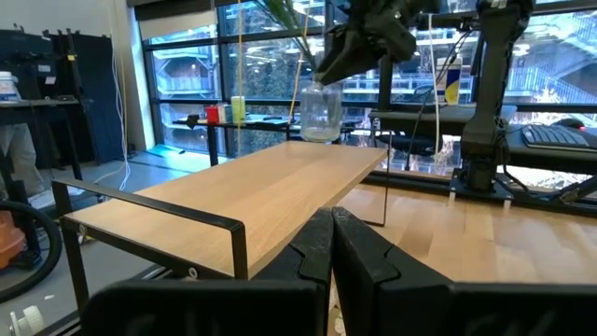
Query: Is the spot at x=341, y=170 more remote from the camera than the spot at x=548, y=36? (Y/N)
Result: N
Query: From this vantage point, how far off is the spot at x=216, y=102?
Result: 3.66 metres
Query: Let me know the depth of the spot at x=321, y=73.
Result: 0.43 metres
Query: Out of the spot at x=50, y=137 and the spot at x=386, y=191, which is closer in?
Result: The spot at x=386, y=191
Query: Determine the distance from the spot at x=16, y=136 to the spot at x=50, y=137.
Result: 0.61 metres
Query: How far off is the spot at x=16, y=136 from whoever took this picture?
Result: 2.46 metres
